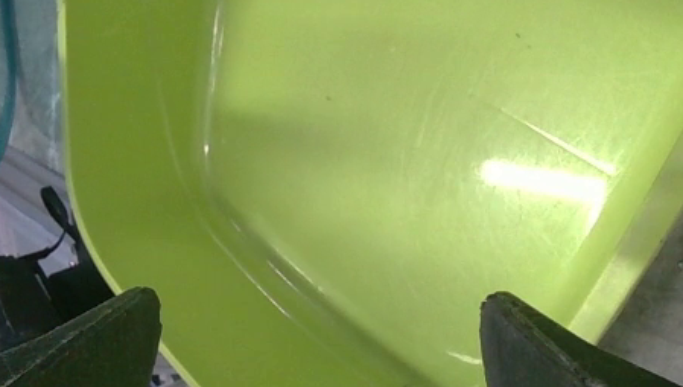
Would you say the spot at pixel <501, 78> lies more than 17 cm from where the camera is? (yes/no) yes
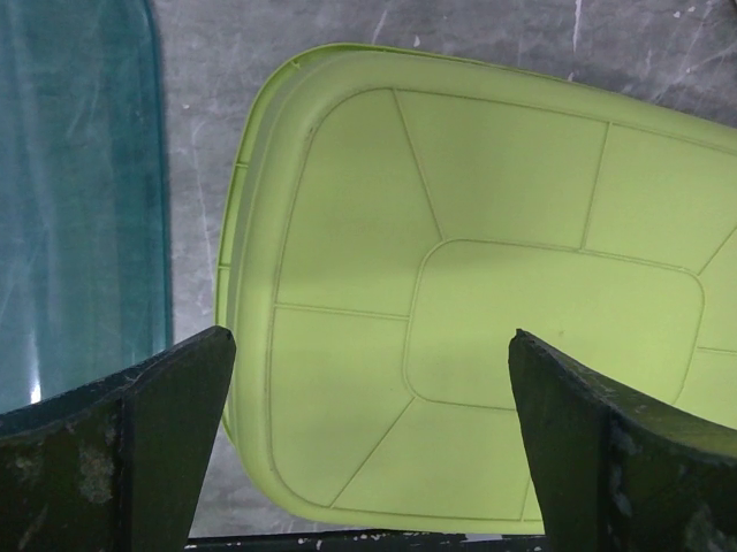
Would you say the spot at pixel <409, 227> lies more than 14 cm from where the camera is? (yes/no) yes
